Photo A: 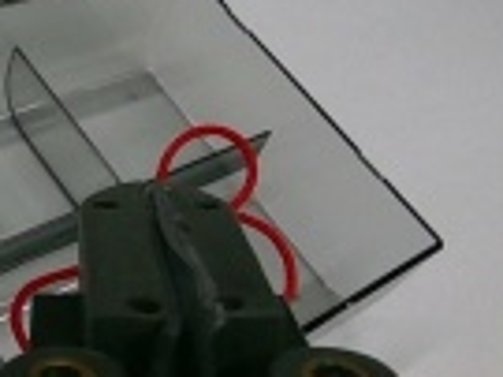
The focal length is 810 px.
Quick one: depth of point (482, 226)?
Approximately 318 mm.
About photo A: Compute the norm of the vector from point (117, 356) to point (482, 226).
Approximately 253 mm.
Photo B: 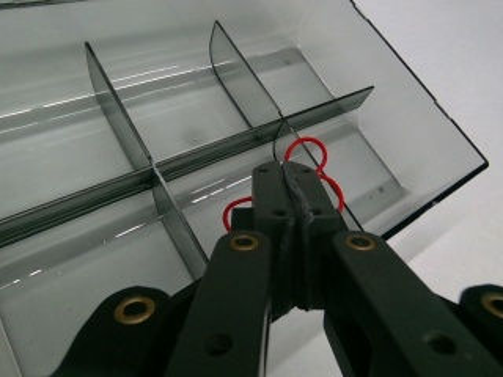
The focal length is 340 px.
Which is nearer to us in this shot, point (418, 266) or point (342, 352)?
Point (342, 352).
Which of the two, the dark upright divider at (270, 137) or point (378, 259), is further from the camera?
The dark upright divider at (270, 137).
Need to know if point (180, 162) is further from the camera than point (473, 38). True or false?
False.
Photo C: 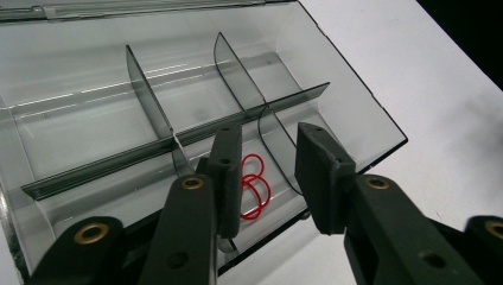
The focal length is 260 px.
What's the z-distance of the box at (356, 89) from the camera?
Approximately 165 mm.
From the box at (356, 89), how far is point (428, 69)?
Approximately 205 mm.
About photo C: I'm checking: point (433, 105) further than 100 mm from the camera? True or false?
True.
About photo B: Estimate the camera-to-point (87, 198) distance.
Approximately 112 mm.
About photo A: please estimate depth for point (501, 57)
Approximately 397 mm.
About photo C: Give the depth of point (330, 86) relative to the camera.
Approximately 181 mm.
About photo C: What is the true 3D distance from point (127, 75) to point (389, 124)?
Approximately 161 mm.
